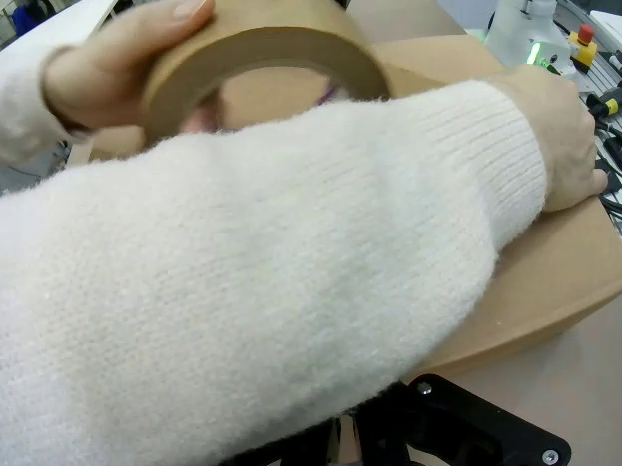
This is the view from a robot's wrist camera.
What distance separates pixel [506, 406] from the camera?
about 9 inches
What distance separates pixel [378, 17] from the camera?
about 19 inches
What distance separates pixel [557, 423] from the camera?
about 8 inches
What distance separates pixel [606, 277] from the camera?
about 6 inches
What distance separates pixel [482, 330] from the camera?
about 6 inches
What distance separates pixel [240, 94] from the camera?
about 10 inches
